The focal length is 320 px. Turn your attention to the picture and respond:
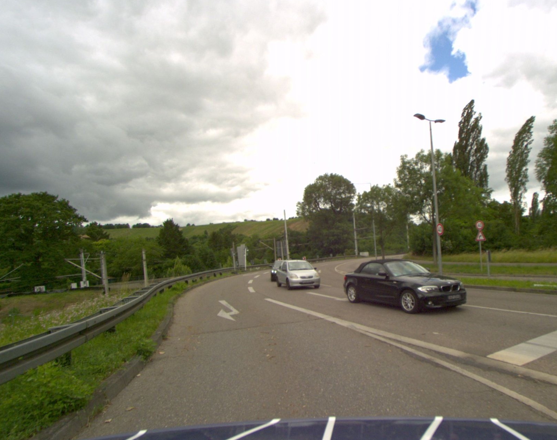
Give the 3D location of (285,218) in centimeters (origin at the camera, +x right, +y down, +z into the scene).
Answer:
(222, -9, 6589)

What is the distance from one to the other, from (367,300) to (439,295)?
7.24 ft

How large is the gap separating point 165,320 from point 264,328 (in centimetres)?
292

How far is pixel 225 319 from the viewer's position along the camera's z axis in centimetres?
933

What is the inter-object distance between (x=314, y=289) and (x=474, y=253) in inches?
1120

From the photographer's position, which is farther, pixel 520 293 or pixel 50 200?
pixel 50 200

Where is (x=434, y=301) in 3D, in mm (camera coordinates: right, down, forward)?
(4029, 2069, 7353)

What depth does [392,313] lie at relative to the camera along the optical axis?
812 cm

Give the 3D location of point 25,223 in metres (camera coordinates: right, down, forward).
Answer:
(-44.35, 1.23, 66.31)

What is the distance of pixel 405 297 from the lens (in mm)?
7357

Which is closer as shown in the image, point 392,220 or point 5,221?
point 392,220

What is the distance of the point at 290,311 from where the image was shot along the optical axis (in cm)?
968

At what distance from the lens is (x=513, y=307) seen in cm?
782

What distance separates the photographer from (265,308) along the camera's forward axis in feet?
35.3

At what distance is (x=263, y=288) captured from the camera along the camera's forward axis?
59.3ft

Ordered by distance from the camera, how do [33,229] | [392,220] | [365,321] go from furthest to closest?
1. [33,229]
2. [392,220]
3. [365,321]

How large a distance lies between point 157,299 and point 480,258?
28560 millimetres

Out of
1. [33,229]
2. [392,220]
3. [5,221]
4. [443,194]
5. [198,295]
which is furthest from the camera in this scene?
[33,229]

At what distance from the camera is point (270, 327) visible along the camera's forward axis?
7.59 metres

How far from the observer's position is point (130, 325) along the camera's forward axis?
8.06 m

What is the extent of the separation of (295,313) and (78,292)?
56.4 metres

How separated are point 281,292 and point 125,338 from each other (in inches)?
367

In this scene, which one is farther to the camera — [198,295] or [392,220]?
[392,220]
